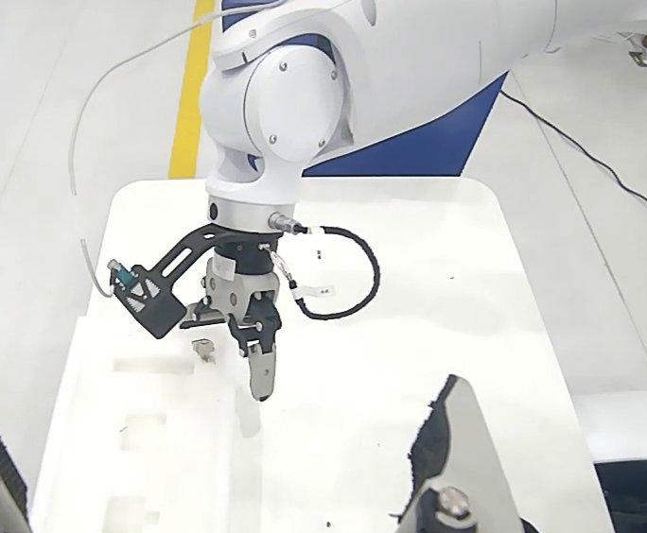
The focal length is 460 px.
* **the spot at pixel [234, 176] camera distance:** 385 mm
* **the spot at pixel [71, 8] camera distance:** 2365 mm
* **the spot at pixel [40, 383] camera distance:** 1079 mm
* **the spot at pixel [242, 494] camera distance:** 443 mm
* **the spot at pixel [73, 366] camera distance:** 469 mm
* **the spot at pixel [617, 264] camera distance:** 1628 mm
* **the spot at pixel [73, 366] to the spot at pixel [234, 176] straight line:** 293 mm
* **the spot at pixel [229, 37] distance to camera:** 336 mm
